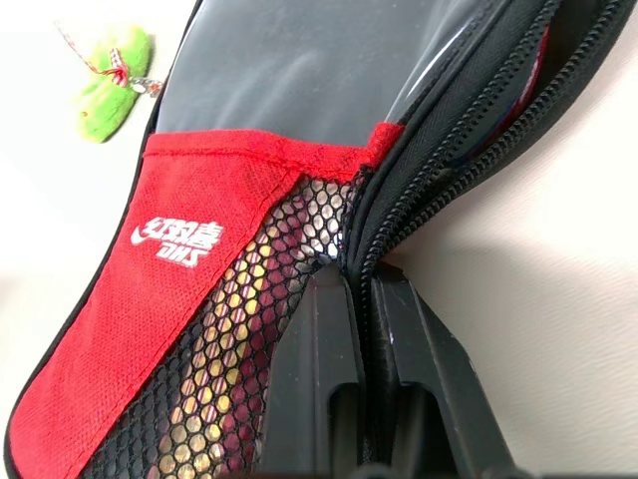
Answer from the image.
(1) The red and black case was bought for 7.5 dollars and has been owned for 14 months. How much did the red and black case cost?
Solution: The red and black case cost 7.5 dollars.
(2) depth from camera for the point located at (523, 96)
Solution: The point located at (523, 96) sits about 8.0 centimetres away.
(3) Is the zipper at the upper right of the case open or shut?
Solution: The zipper is open at the upper right of the case.
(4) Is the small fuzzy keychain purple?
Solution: No, the small fuzzy keychain is bright green.
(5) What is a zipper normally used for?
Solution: Opening and closing a bag or case.
